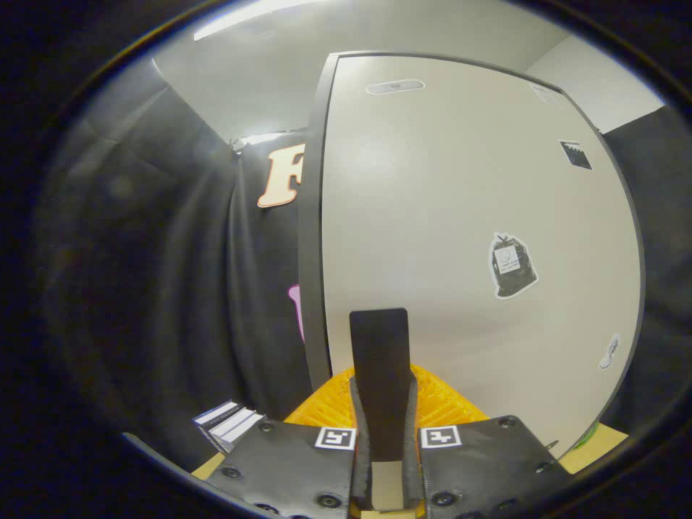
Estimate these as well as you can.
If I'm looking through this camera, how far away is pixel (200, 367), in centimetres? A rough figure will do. 64
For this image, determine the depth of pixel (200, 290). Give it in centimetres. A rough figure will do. 73
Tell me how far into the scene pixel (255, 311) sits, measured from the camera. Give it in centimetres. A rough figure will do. 85
